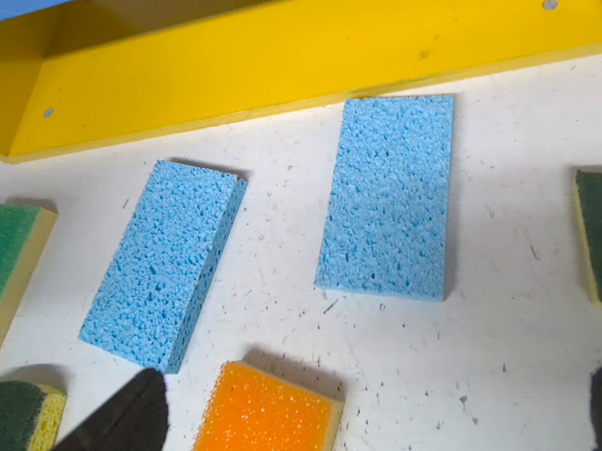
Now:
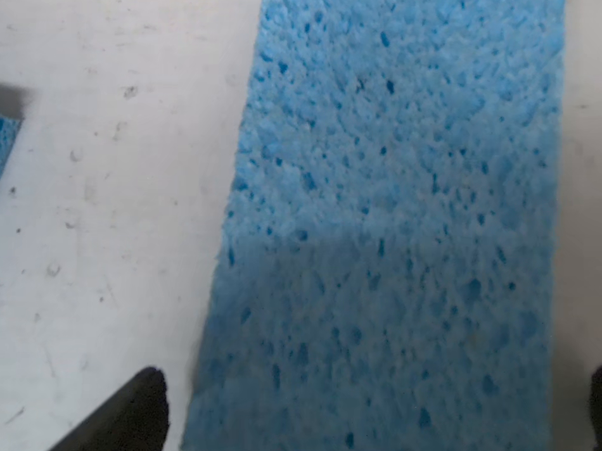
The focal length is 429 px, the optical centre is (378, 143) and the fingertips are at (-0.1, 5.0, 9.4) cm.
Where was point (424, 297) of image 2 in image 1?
[397, 227]
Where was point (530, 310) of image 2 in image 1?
[437, 227]
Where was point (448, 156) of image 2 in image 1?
[408, 176]
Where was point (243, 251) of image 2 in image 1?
[334, 215]
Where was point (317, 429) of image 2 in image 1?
[361, 273]
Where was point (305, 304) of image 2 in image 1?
[356, 232]
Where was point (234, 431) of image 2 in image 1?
[332, 276]
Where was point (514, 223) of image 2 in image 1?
[432, 197]
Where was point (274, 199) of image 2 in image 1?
[346, 197]
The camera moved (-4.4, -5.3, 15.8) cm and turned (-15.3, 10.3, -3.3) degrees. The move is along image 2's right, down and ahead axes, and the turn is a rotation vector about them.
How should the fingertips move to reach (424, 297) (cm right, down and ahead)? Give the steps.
Match in image 1: (397, 227)
Lens distortion: small
Without the rotation = (397, 227) rotated by (15.3, -10.3, 3.3) degrees = (318, 110)
Parallax in y = 110 − 297 = -187 px
Pixels from centre = 110 − 143 = -33 px
Depth = (focal length × move down − pixels from centre × move ahead) ÷ parallax = (429 × (-5.3) − (-33) × 15.8) ÷ (-187) = (-2273.7 − (-521.4)) ÷ (-187) = -1752.3 ÷ (-187) = 9.4 cm
Right of the camera ≈ 1.0 cm
Down from the camera ≈ 3.2 cm
Offset = (right, down, depth) − fingertips = (1.0, 3.2, 9.4) − (-0.1, 5.0, 9.4) = (1.1, -1.8, 0.0) cm
Between the fingers? maybe
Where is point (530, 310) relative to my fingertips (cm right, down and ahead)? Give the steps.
Match in image 1: (437, 227)
Lens distortion: small
Without the rotation = (437, 227) rotated by (15.3, -10.3, 3.3) degrees = (357, 112)
Parallax in y = 112 − 310 = -198 px
Pixels from centre = 112 − 143 = -31 px
Depth = (focal length × move down − pixels from centre × move ahead) ÷ parallax = (429 × (-5.3) − (-31) × 15.8) ÷ (-198) = (-2273.7 − (-489.8)) ÷ (-198) = -1783.9 ÷ (-198) = 9.0 cm
Right of the camera ≈ 3.2 cm
Down from the camera ≈ 3.3 cm
Offset = (right, down, depth) − fingertips = (3.2, 3.3, 9.0) − (-0.1, 5.0, 9.4) = (3.3, -1.7, -0.4) cm
Between the fingers? maybe
